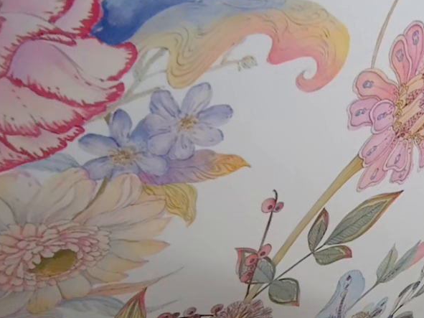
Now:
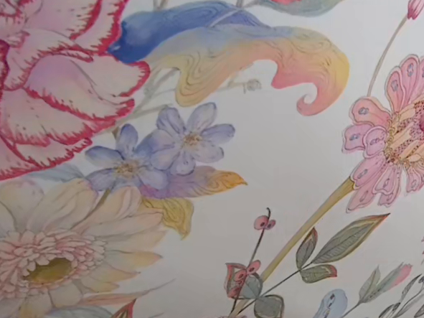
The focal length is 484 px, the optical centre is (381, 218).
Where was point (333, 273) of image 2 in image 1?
[347, 253]
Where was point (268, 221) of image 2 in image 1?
[276, 203]
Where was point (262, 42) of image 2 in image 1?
[254, 16]
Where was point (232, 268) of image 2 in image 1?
[242, 253]
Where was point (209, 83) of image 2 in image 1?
[201, 62]
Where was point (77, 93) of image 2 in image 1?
[63, 79]
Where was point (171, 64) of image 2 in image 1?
[159, 44]
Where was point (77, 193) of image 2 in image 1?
[74, 183]
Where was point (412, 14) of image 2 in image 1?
out of view
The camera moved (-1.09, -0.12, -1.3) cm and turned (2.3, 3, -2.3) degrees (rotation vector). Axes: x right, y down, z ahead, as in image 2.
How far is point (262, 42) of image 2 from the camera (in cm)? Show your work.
In image 1: (254, 16)
Lens distortion: small, but non-square pixels can throw off triangulation
Depth by eye ≈ 27.1 cm
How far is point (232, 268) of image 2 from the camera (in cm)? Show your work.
In image 1: (242, 253)
Lens distortion: small
Corrected for the turn = (242, 253) rotated by (-2.3, -3, 2.3) degrees = (212, 267)
Disparity in x = 212 - 232 = -20 px
Pixels from centre = 212 - 381 = -169 px
Depth = (focal length * move right - pixels from centre * move ahead) / disparity = (484 * (-1.09) - (-169) * (-1.3)) / (-20) = (-527.56 - 219.7) / (-20) = -747.26 / (-20) = 37.4 cm
